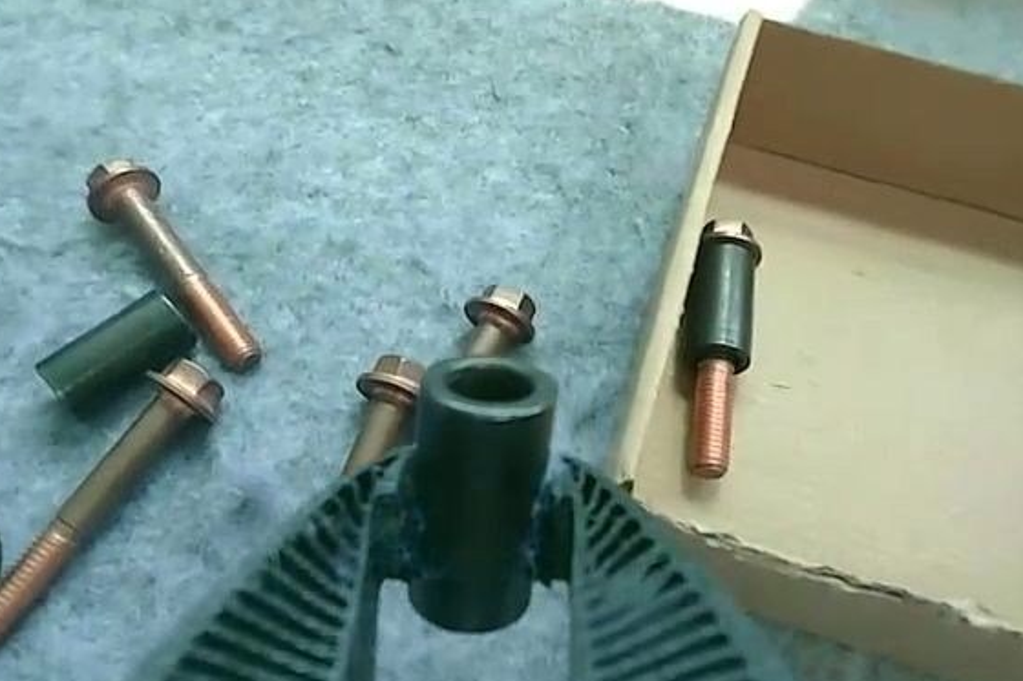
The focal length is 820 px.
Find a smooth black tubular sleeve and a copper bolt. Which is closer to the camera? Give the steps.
Smooth black tubular sleeve: pixel (477, 460), depth ≈ 10.3 cm
Copper bolt: pixel (121, 187), depth ≈ 23.6 cm
Depths: 10.3 < 23.6
Closer to the camera: smooth black tubular sleeve
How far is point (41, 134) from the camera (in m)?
0.260
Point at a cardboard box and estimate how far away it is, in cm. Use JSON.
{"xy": [896, 513], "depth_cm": 21.2}
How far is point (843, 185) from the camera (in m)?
0.271
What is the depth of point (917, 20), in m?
0.321
